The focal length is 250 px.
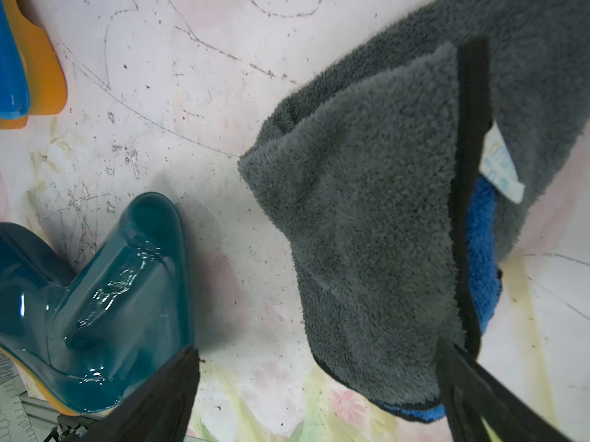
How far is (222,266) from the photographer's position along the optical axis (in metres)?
0.227

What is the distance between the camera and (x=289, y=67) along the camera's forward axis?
0.533 feet

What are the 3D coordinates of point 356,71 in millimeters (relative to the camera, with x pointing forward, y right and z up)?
(136, 35, 79)

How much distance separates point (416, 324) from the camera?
111 millimetres

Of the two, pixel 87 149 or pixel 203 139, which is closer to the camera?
pixel 203 139

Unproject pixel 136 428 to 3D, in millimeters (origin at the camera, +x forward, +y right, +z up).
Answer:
(65, -39, -48)

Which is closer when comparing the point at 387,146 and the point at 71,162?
the point at 387,146

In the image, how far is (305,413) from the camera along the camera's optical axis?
220 mm

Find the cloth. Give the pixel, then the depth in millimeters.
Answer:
(365,210), 104 millimeters

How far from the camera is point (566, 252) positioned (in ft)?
0.385

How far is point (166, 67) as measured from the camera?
0.209 metres

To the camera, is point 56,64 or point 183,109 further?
point 56,64

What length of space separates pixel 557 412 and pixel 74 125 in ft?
1.506

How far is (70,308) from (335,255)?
265 mm

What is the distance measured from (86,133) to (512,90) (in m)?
0.359

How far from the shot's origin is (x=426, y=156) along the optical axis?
0.280 feet

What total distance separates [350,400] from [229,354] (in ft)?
0.398

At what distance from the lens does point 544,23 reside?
0.311ft
